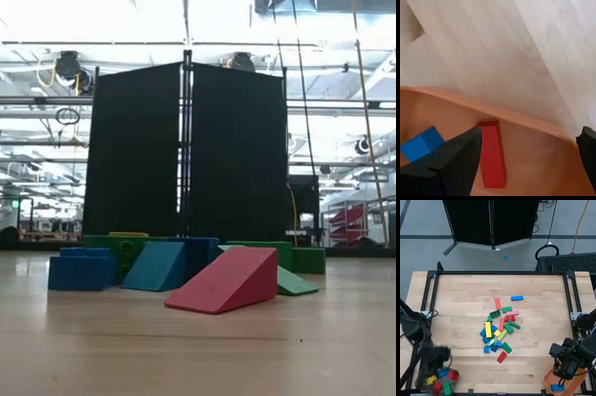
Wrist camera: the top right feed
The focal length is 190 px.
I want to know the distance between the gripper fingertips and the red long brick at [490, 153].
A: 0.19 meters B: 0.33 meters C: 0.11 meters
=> C
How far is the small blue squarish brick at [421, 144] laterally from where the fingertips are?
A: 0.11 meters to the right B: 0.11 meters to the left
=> B
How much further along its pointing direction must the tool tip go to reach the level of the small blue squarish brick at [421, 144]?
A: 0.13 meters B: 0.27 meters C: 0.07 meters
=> C
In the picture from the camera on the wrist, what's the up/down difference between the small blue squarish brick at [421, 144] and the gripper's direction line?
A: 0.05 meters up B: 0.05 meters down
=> B
